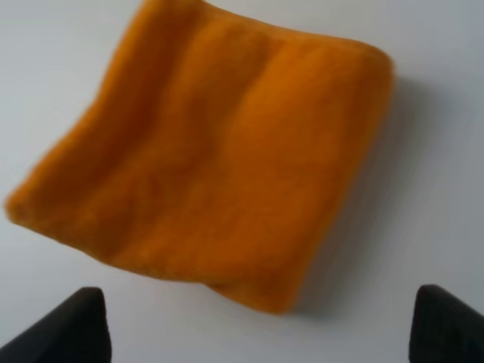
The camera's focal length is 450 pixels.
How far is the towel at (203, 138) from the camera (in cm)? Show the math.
Actual span ~ 17.3 cm
Endpoints: (143, 274), (256, 21)
Apparent span = sqrt((256 - 143)**2 + (274 - 21)**2) = 277 px
Distance from the camera = focal length * actual span / apparent span = 450 * 17.3 / 277 = 28.1 cm
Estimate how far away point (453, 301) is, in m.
0.105
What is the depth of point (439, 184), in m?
0.278
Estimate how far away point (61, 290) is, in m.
0.352
